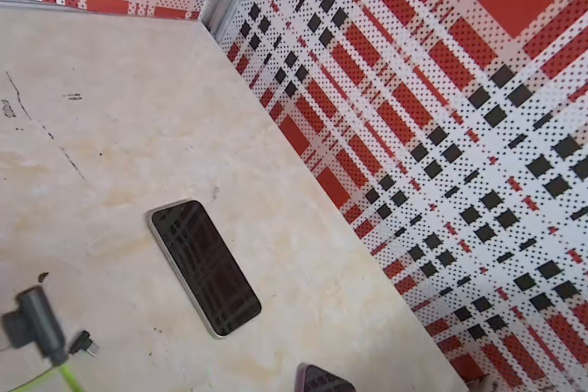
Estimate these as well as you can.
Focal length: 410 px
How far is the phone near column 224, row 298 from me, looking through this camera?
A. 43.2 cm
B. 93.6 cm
A
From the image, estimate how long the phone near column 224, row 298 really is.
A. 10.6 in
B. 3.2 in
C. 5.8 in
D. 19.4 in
C
